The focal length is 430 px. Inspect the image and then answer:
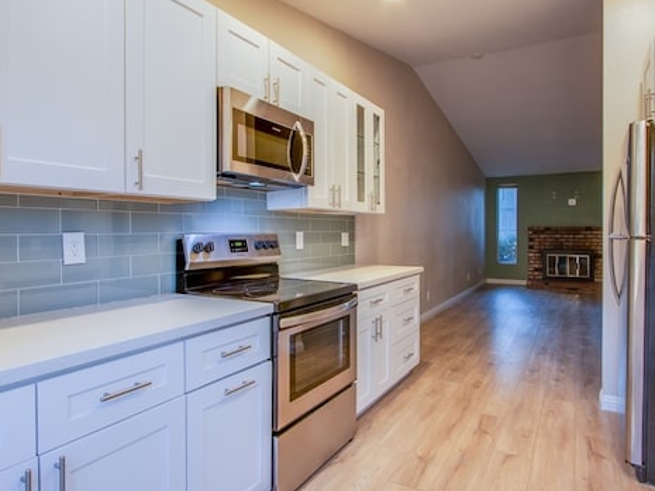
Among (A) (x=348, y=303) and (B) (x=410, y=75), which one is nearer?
(A) (x=348, y=303)

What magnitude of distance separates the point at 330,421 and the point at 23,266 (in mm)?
1536

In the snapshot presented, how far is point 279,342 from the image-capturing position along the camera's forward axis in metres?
1.86

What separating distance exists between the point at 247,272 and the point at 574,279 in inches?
317

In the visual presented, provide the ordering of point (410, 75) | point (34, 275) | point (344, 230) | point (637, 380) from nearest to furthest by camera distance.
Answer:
point (34, 275) < point (637, 380) < point (344, 230) < point (410, 75)

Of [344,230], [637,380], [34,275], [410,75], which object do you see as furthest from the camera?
[410,75]

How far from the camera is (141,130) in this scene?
1655 millimetres

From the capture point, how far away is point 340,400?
7.62 feet

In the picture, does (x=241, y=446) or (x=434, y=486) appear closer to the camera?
(x=241, y=446)

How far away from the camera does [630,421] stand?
209cm

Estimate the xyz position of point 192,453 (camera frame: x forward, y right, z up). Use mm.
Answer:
(1520, -464, -716)

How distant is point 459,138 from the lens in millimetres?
7333

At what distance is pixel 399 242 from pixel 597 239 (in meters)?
5.73

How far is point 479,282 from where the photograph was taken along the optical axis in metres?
8.87

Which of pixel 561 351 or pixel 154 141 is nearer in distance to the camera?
pixel 154 141

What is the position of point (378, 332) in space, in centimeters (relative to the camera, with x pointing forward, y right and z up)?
(288, 34, -58)

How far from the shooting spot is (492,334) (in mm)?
4875

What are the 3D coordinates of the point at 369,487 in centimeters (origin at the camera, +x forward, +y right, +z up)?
(206, 20, -114)

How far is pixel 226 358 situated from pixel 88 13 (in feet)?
4.29

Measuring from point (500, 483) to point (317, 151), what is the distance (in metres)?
2.07

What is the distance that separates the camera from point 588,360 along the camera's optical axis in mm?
3875

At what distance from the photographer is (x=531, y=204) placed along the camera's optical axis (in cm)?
904

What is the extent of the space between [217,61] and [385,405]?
7.81 ft
